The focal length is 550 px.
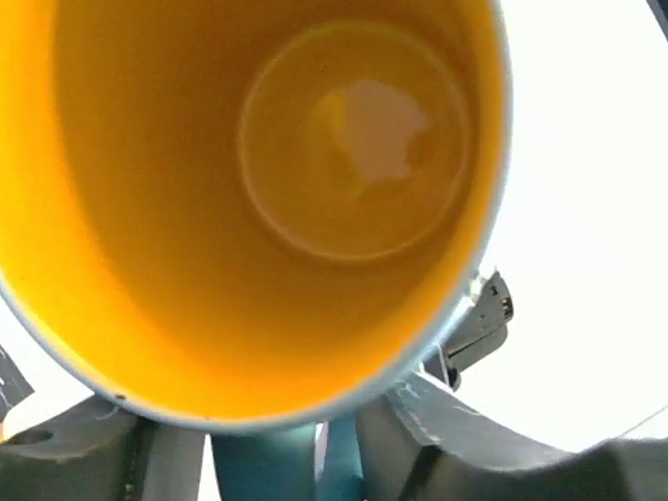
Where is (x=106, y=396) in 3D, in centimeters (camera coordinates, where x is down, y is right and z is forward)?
(2.1, -3.3, 7.7)

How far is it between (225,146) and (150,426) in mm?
80

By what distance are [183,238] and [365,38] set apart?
0.07 m

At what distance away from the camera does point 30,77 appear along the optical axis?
0.297ft

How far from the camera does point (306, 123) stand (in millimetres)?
142

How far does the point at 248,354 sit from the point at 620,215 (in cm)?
83.2

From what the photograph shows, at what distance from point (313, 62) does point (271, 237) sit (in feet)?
0.15

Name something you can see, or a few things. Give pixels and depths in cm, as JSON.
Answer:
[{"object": "mug", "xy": [232, 164], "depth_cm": 14.1}]

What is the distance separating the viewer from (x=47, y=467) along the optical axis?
0.04 metres

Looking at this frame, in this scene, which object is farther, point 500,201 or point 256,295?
point 256,295

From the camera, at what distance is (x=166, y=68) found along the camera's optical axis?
0.383 ft

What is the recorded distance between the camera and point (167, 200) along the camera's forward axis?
11.9cm

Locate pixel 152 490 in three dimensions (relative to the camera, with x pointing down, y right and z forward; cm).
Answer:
(3.2, -2.5, 7.2)

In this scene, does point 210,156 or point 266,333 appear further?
point 210,156

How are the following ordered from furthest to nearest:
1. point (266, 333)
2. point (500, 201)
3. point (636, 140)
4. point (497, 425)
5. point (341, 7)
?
point (636, 140), point (341, 7), point (266, 333), point (497, 425), point (500, 201)

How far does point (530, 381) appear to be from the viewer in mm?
819

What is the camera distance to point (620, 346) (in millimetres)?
834

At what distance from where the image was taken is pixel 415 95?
13.6 centimetres
